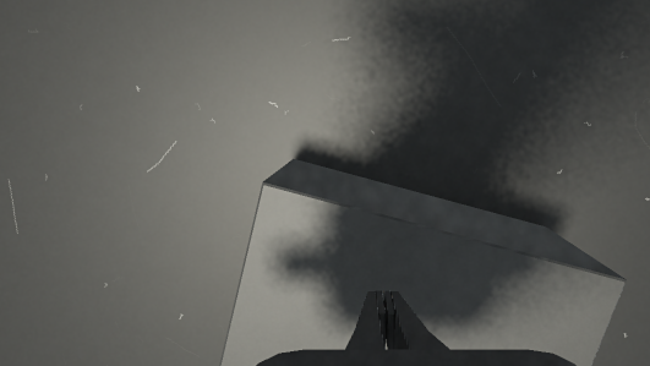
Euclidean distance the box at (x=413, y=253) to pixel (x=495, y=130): 10 cm
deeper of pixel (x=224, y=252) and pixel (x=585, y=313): pixel (x=224, y=252)
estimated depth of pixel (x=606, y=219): 22 cm
